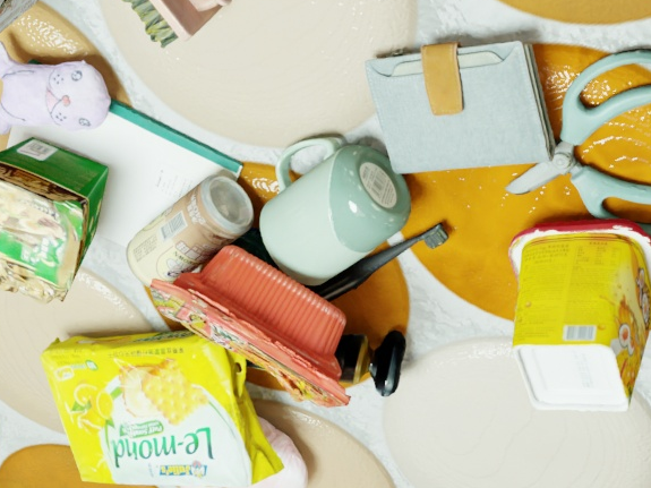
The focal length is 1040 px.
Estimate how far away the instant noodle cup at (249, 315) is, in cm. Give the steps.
Opposite edges: (153, 280), (349, 401)
True size parallel to the image plane: about 19.5 cm
Size in pixels = sqrt((349 - 153)^2 + (401 - 280)^2) = 230 px
Depth = focal length * true size / size in pixels = 1040 * 19.5 / 230 = 88.2 cm
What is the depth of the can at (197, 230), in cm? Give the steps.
Opposite edges: (134, 274), (246, 191)
True size parallel to the image plane: about 12.2 cm
Size in pixels = sqrt((246 - 134)^2 + (274 - 191)^2) = 139 px
Depth = focal length * true size / size in pixels = 1040 * 12.2 / 139 = 91.3 cm
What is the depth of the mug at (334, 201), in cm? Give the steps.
Opposite edges: (263, 245), (389, 160)
True size parallel to the image plane: about 12.5 cm
Size in pixels = sqrt((389 - 263)^2 + (245 - 160)^2) = 152 px
Depth = focal length * true size / size in pixels = 1040 * 12.5 / 152 = 85.5 cm
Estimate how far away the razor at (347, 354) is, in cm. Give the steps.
Opposite edges: (248, 375), (404, 360)
True size parallel to the image plane: about 14.8 cm
Size in pixels = sqrt((404 - 248)^2 + (375 - 360)^2) = 157 px
Depth = focal length * true size / size in pixels = 1040 * 14.8 / 157 = 98.0 cm
